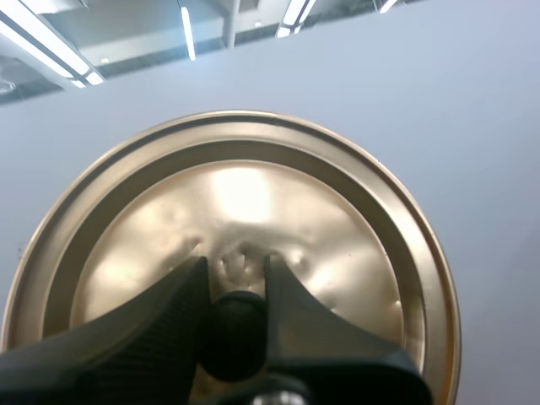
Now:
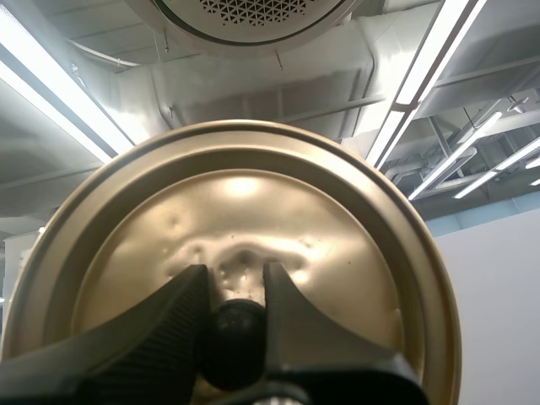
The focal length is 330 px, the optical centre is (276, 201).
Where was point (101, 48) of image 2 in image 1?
out of view
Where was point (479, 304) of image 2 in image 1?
[410, 113]
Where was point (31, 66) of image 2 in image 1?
out of view
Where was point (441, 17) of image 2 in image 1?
out of view
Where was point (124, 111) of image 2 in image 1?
out of view
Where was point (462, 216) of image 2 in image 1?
hidden
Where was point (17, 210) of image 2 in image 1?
out of view
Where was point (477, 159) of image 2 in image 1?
hidden
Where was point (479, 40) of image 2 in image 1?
out of view
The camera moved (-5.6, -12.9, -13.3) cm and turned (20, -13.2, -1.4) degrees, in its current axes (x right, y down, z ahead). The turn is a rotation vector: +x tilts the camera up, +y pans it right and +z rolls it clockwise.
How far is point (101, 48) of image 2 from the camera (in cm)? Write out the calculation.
In image 1: out of view, so can't triangulate
Estimated depth ≈ 217.7 cm
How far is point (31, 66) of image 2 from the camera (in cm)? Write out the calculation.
In image 1: out of view, so can't triangulate
Estimated depth ≈ 129.4 cm
